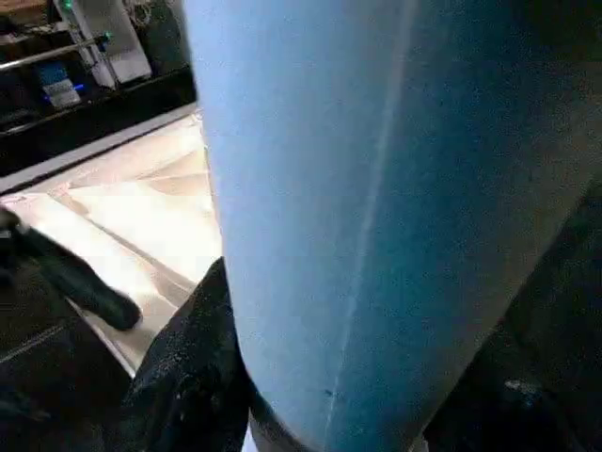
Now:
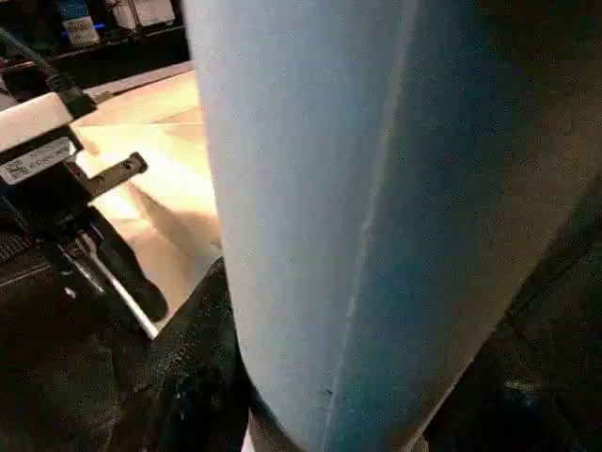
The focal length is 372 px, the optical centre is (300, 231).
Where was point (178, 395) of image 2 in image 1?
on the gripper
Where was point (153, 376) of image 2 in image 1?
on the gripper
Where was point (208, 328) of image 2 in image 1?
on the gripper
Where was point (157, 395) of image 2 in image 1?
on the gripper
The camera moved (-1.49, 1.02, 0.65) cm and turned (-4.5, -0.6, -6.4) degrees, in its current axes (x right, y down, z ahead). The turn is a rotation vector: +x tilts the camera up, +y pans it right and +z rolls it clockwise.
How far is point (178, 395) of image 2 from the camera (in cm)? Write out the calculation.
In image 1: it moves with the camera, so can't triangulate
Depth by eye ~ 6.5 cm
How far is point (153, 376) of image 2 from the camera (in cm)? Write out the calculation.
In image 1: it moves with the camera, so can't triangulate
Depth by eye ~ 6.9 cm
